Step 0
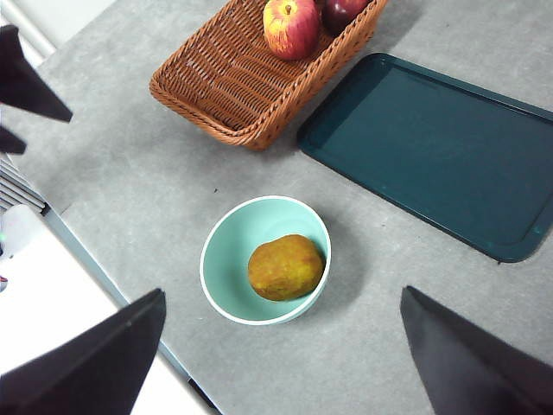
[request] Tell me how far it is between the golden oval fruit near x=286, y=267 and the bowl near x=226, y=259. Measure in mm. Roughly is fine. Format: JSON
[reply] {"value_mm": 77}
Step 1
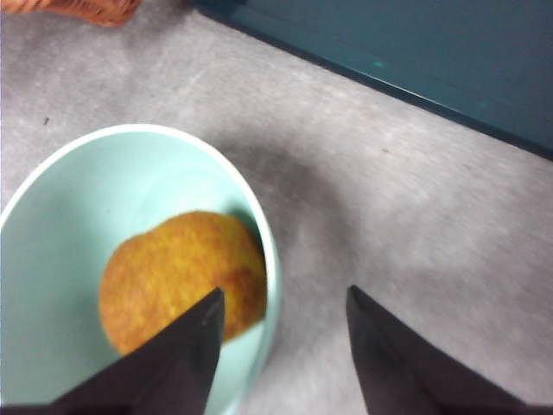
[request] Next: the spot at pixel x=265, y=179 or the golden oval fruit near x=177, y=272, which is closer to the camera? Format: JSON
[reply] {"value": "golden oval fruit near x=177, y=272"}
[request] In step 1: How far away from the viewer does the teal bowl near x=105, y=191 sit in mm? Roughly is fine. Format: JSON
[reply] {"value_mm": 181}
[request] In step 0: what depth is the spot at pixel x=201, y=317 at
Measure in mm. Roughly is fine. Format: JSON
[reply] {"value_mm": 391}
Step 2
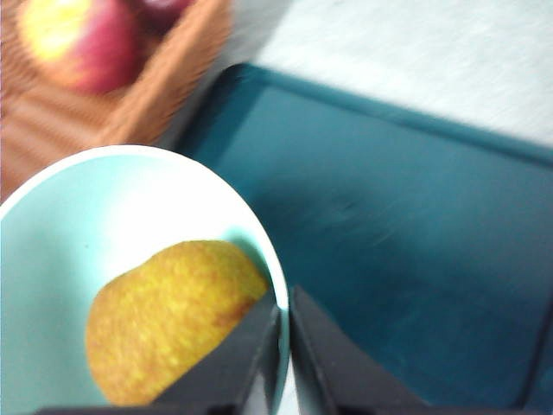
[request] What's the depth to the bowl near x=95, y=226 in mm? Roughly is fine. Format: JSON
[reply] {"value_mm": 147}
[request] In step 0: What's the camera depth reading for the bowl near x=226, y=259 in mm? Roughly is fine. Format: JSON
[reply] {"value_mm": 387}
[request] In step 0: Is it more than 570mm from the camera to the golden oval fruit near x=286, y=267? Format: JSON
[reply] {"value": false}
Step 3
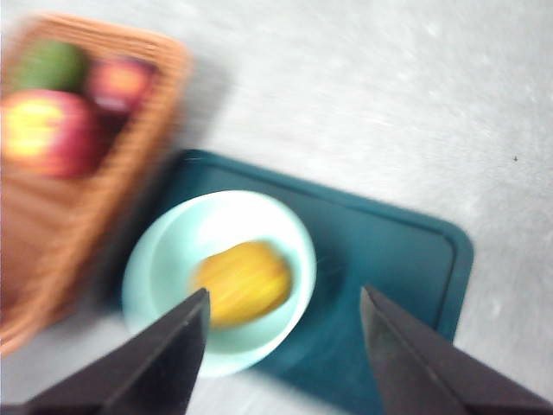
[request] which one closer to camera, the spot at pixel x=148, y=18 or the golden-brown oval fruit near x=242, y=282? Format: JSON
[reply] {"value": "golden-brown oval fruit near x=242, y=282"}
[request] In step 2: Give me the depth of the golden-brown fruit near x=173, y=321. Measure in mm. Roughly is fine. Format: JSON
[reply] {"value_mm": 113}
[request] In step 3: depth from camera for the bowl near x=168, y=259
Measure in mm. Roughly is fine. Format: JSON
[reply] {"value_mm": 284}
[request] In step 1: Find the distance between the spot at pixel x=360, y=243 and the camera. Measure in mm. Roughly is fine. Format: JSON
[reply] {"value_mm": 172}
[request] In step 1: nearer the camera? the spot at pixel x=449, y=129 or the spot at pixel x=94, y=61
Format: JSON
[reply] {"value": "spot at pixel x=449, y=129"}
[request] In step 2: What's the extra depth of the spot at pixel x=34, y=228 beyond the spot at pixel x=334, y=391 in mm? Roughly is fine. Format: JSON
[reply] {"value_mm": 62}
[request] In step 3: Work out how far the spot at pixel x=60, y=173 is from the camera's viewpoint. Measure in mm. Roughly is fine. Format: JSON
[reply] {"value_mm": 328}
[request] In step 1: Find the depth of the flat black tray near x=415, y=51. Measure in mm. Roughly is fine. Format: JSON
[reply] {"value_mm": 180}
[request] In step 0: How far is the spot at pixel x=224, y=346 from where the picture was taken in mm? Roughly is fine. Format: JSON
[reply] {"value_mm": 370}
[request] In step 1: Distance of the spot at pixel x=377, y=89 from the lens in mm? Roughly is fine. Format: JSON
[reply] {"value_mm": 184}
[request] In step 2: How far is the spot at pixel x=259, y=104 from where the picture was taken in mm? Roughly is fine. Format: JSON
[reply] {"value_mm": 288}
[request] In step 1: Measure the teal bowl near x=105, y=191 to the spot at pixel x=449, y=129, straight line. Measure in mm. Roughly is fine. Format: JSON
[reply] {"value_mm": 158}
